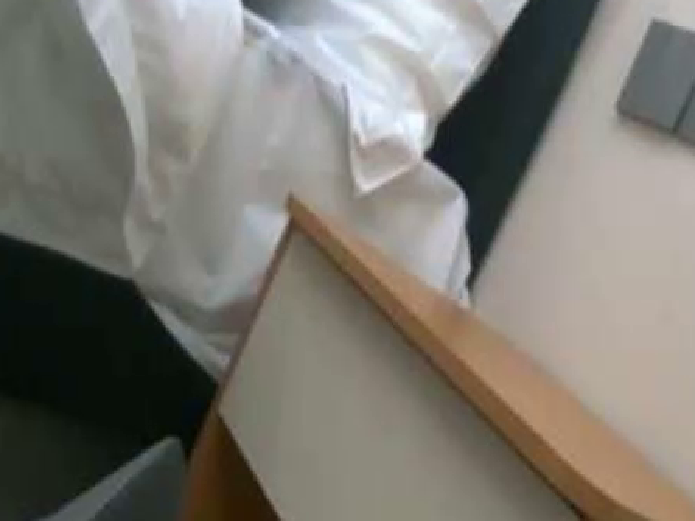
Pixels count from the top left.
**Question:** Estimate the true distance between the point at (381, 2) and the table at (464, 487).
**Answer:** Approximately 51.8 cm.

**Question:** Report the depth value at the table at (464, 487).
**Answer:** About 45.3 cm from the camera.

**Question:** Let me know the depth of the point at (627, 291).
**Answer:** Depth: 79.1 cm.

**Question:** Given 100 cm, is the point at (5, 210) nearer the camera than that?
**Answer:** Yes

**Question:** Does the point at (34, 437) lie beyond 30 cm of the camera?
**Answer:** Yes

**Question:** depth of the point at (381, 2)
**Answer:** 86.1 cm from the camera.

